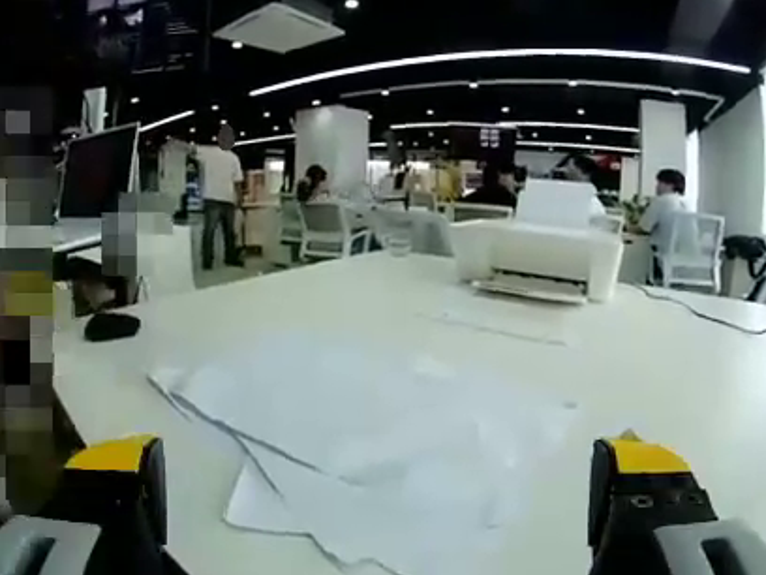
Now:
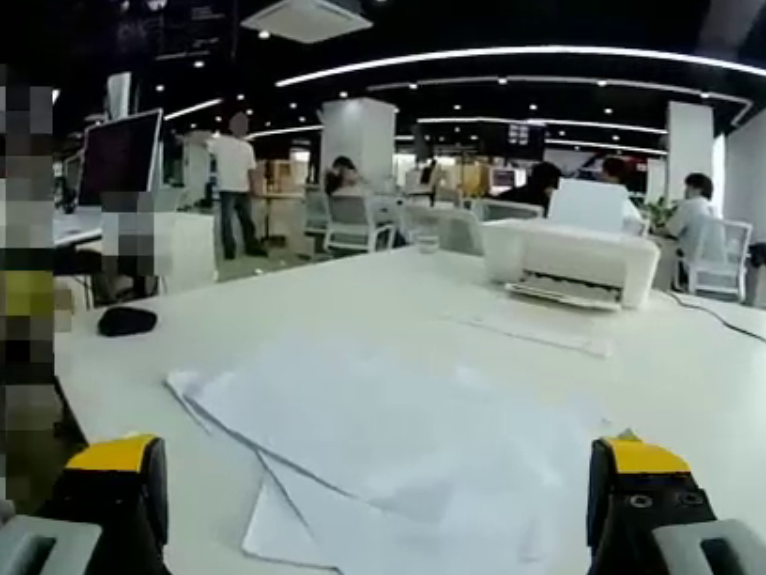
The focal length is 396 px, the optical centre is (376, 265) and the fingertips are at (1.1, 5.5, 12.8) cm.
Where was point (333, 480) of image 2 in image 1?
[305, 457]
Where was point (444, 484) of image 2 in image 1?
[412, 462]
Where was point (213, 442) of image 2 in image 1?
[196, 430]
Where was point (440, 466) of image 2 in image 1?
[409, 447]
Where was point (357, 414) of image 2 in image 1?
[330, 402]
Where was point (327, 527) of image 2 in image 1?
[301, 499]
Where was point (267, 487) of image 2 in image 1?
[247, 467]
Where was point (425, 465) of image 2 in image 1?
[395, 446]
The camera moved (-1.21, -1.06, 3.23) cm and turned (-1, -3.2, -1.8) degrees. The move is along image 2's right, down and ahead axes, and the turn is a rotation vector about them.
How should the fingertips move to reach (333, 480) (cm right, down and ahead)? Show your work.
In image 1: (305, 457)
Lens distortion: too large to triangulate
Estimated depth: about 27.3 cm
Right of the camera: about -3.4 cm
Down from the camera: about 16.6 cm
Offset = (right, down, depth) - fingertips = (-3.4, 16.6, 27.3) - (1.1, 5.5, 12.8) = (-4.5, 11.1, 14.5) cm
Would the fingertips close on that exact spot? no
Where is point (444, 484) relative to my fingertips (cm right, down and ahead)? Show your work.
In image 1: (412, 462)
Lens distortion: too large to triangulate
Estimated depth: about 27.3 cm
Right of the camera: about 5.3 cm
Down from the camera: about 17.1 cm
Offset = (right, down, depth) - fingertips = (5.3, 17.1, 27.3) - (1.1, 5.5, 12.8) = (4.2, 11.6, 14.5) cm
Would the fingertips close on that exact spot? no
